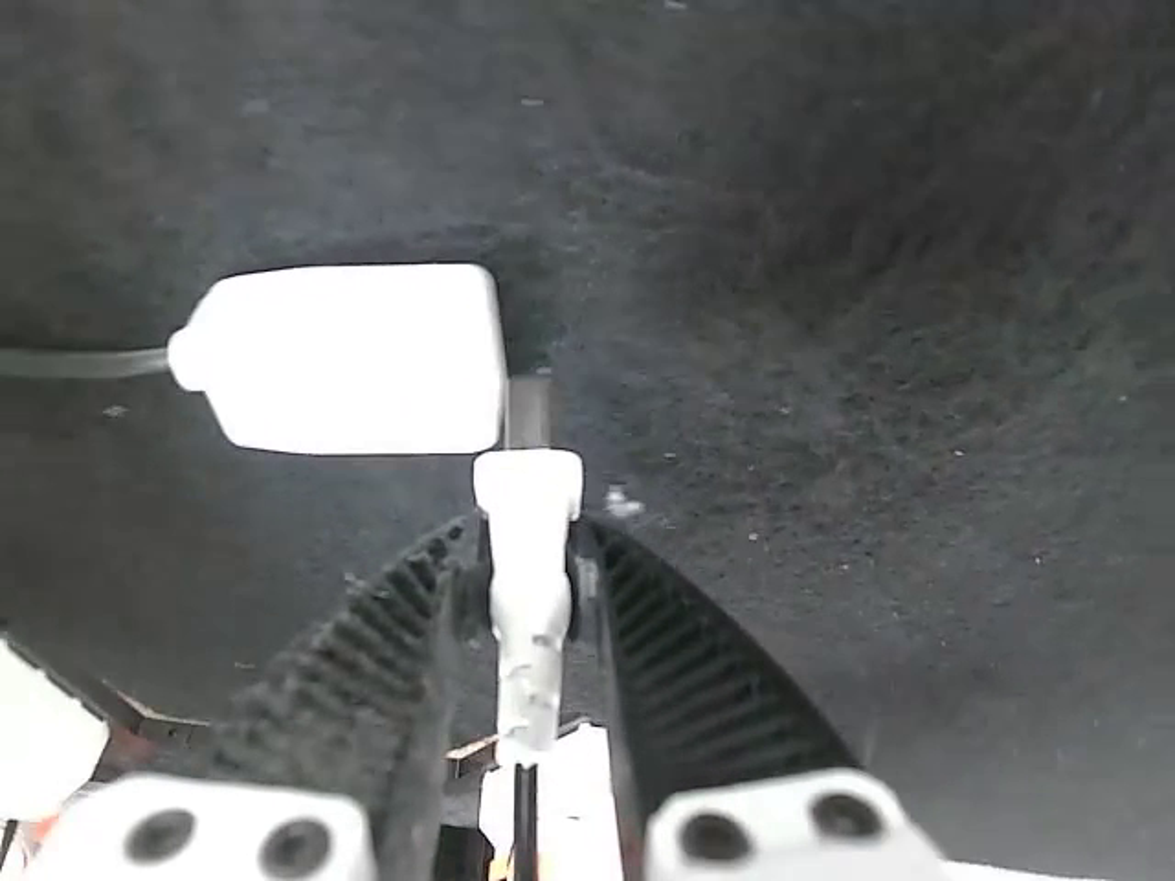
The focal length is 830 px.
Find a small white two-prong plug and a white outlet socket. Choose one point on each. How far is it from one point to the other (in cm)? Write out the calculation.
Small white two-prong plug: at (529, 571), depth ≈ 12.5 cm
White outlet socket: at (347, 358), depth ≈ 13.9 cm
Offset across the image ≈ 4.5 cm
Depth offset = 13.9 − 12.5 = 1.4 cm
Distance = √(offset across the image² + depth offset²) = √(4.5² + 1.4²) = 4.7 cm
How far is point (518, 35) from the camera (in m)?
0.120
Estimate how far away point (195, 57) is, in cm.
12.3
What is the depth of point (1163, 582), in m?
0.201
